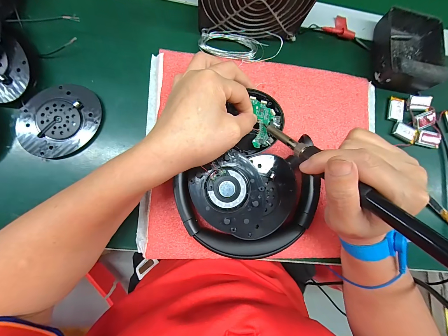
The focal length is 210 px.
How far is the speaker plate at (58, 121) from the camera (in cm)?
22.5
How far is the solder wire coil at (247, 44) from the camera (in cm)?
25.0
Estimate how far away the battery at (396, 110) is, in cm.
27.9
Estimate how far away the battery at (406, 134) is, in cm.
27.7
